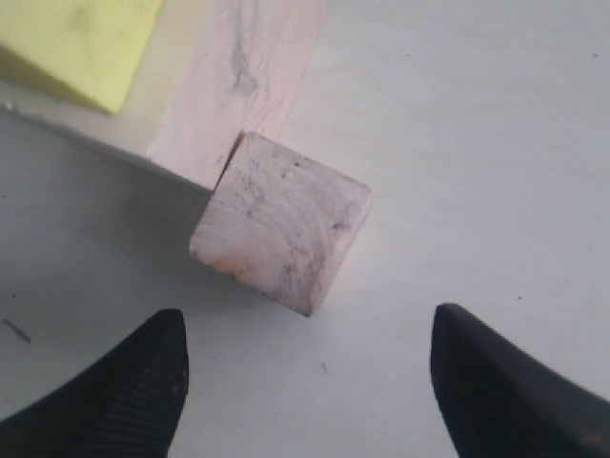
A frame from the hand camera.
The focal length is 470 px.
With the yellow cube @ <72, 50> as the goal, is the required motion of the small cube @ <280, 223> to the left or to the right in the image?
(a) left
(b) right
a
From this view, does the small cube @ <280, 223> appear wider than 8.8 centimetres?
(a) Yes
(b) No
b
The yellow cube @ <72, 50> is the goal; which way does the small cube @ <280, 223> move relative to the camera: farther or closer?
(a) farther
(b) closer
b
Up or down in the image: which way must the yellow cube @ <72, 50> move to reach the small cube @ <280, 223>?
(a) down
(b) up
a
